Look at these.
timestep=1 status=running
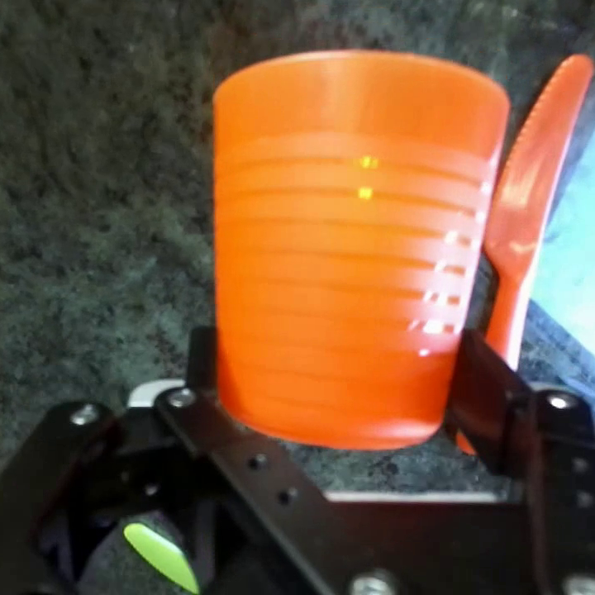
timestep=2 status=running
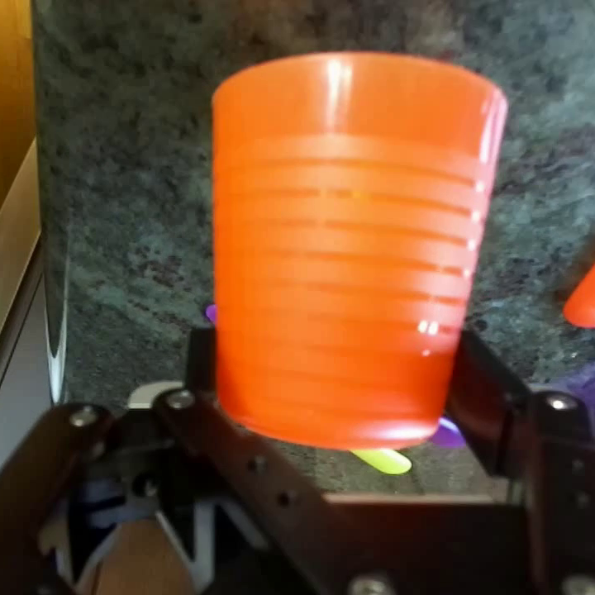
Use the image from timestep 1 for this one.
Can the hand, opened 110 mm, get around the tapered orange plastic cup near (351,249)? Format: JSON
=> {"value": true}
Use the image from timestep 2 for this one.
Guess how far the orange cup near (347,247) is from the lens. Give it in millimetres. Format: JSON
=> {"value_mm": 127}
